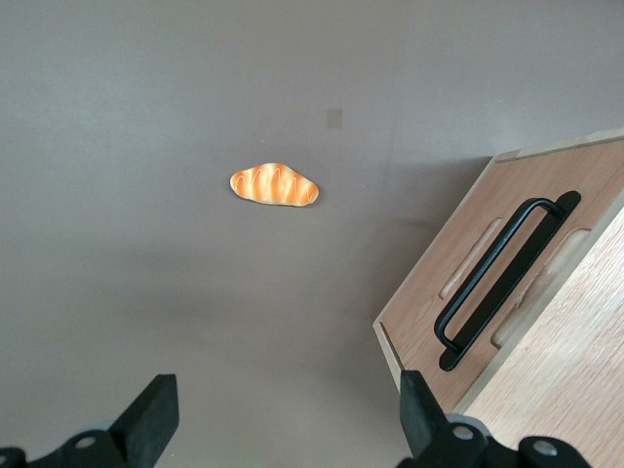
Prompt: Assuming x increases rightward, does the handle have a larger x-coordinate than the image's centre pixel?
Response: Yes.

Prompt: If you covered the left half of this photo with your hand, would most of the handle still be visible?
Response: Yes.

